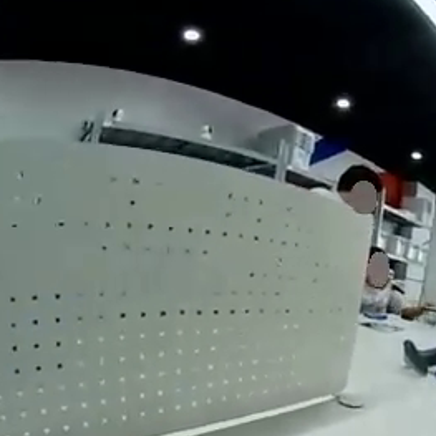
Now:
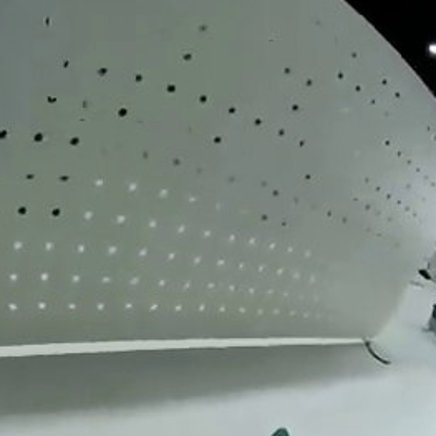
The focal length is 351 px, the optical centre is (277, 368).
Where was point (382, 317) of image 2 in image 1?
[342, 373]
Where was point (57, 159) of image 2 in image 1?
[53, 331]
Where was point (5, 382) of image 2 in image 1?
out of view
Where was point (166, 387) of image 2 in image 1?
out of view
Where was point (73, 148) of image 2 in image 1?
[61, 322]
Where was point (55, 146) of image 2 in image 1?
[49, 324]
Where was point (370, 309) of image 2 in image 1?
[325, 368]
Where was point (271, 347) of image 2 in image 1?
[247, 423]
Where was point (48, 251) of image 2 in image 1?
[64, 389]
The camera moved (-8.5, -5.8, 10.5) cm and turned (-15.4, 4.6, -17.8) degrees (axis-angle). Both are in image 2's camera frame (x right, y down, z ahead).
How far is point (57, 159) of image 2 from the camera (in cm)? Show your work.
Same point in image 1: (53, 331)
Lens distortion: too large to triangulate
Depth by eye ≈ 16.4 cm
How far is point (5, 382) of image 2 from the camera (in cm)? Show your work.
Same point in image 1: out of view, so can't triangulate
Depth by eye ≈ 21.6 cm
